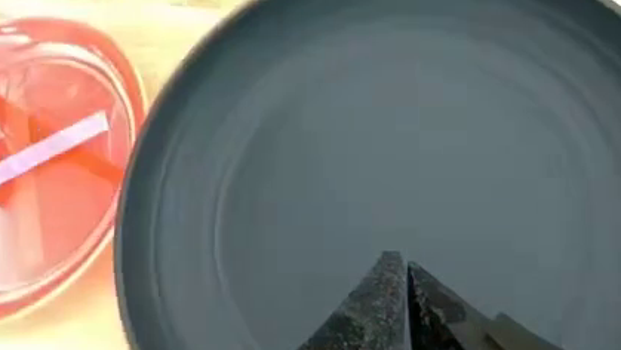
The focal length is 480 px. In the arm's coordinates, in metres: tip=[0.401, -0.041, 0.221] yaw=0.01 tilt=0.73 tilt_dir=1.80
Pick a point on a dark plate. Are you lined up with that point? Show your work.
Dark plate: at (432, 109)
Spot straight below the gripper: (410, 295)
Offset right in the picture ≈ 0.011 m
Offset up in the picture ≈ 0.063 m
Picture right, in the arm's axes = (cos(yaw), sin(yaw)) = (cos(0.01), sin(0.01)) = (1.000, 0.010)
Picture up, in the arm's axes = (-sin(yaw), cos(yaw)) = (-0.010, 1.000)
Move = offset right × picture right + offset up × picture up = 0.011 × (1.000, 0.010) + 0.063 × (-0.010, 1.000) = (0.010, 0.063) m
New position = tip + move = (0.401, -0.041) + (0.010, 0.063) = (0.411, 0.022) m
Length of the move = √(0.010² + 0.063²) = 0.064 m
Lined up (within 0.02 m)? 0.064 ≥ 0.02, so no
